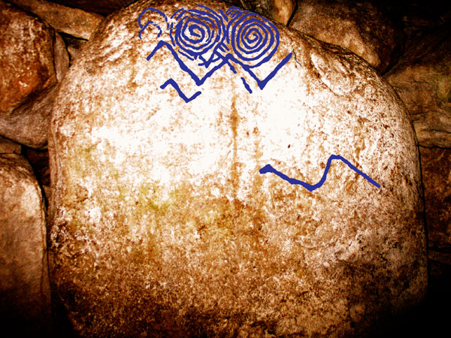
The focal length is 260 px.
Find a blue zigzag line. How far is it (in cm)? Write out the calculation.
Pixel: (219, 66)
Edges: (146, 57), (276, 72)
Apparent size = sqrt((276 - 146)^2 + (72 - 57)^2) = 131 px
Real size: about 44.0 cm
Depth = focal length * real size / apparent size = 260 * 44.0 / 131 = 87.3 cm
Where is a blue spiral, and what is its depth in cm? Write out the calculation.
Pixel: (251, 37)
Edges: (231, 7), (267, 60)
Apparent size = sqrt((267 - 231)^2 + (60 - 7)^2) = 64 px
Real size: about 22.5 cm
Depth = focal length * real size / apparent size = 260 * 22.5 / 64 = 91.4 cm
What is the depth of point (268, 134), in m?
0.892
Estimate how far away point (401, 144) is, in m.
1.007
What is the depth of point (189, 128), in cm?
84.7
